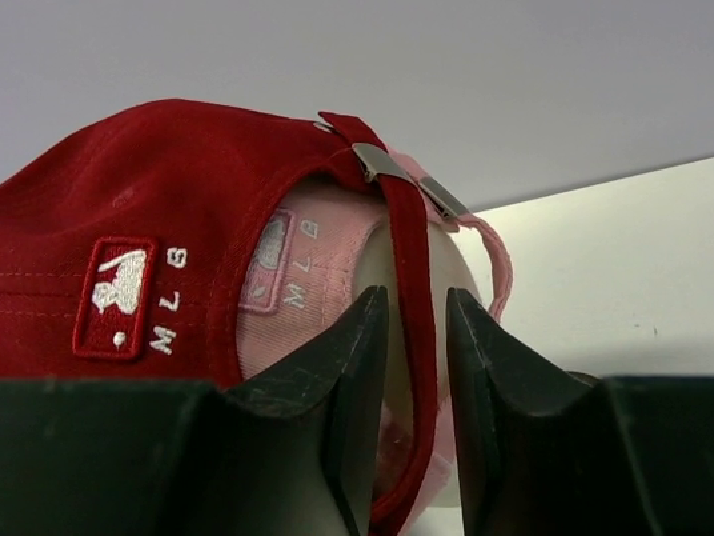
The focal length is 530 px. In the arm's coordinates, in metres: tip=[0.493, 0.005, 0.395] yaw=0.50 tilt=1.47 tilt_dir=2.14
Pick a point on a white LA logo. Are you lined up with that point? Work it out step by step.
White LA logo: pixel (121, 291)
Where the gripper would land, going straight down: (424, 299)
Offset right in the picture ≈ -0.064 m
Offset up in the picture ≈ -0.003 m
Picture right, in the arm's axes = (cos(yaw), sin(yaw)) = (cos(0.50), sin(0.50)) = (0.878, 0.479)
Picture up, in the arm's axes = (-sin(yaw), cos(yaw)) = (-0.479, 0.878)
Move = offset right · picture right + offset up · picture up = -0.064 · (0.878, 0.479) + (-0.003) · (-0.479, 0.878) = (-0.055, -0.033) m
Target = tip + move = (0.493, 0.005) + (-0.055, -0.033) = (0.438, -0.028) m
Distance to move = √((-0.055)² + (-0.033)²) = 0.064 m
Lined up (within 0.02 m)? 0.064 ≥ 0.02, so no
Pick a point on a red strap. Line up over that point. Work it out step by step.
Red strap: pixel (406, 204)
Where the gripper would land, going straight down: (424, 299)
Offset right in the picture ≈ -0.004 m
Offset up in the picture ≈ 0.033 m
Picture right, in the arm's axes = (cos(yaw), sin(yaw)) = (cos(0.50), sin(0.50)) = (0.878, 0.479)
Picture up, in the arm's axes = (-sin(yaw), cos(yaw)) = (-0.479, 0.878)
Move = offset right · picture right + offset up · picture up = -0.004 · (0.878, 0.479) + 0.033 · (-0.479, 0.878) = (-0.019, 0.027) m
Target = tip + move = (0.493, 0.005) + (-0.019, 0.027) = (0.474, 0.032) m
Distance to move = √((-0.019)² + 0.027²) = 0.033 m
Lined up already (within 0.02 m)? 0.033 ≥ 0.02, so no
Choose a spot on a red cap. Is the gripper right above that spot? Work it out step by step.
Red cap: pixel (128, 230)
Where the gripper would land, going straight down: (424, 299)
Offset right in the picture ≈ -0.062 m
Offset up in the picture ≈ 0.014 m
Picture right, in the arm's axes = (cos(yaw), sin(yaw)) = (cos(0.50), sin(0.50)) = (0.878, 0.479)
Picture up, in the arm's axes = (-sin(yaw), cos(yaw)) = (-0.479, 0.878)
Move = offset right · picture right + offset up · picture up = -0.062 · (0.878, 0.479) + 0.014 · (-0.479, 0.878) = (-0.061, -0.017) m
Target = tip + move = (0.493, 0.005) + (-0.061, -0.017) = (0.432, -0.012) m
Distance to move = √((-0.061)² + (-0.017)²) = 0.063 m
Lined up (within 0.02 m)? 0.063 ≥ 0.02, so no
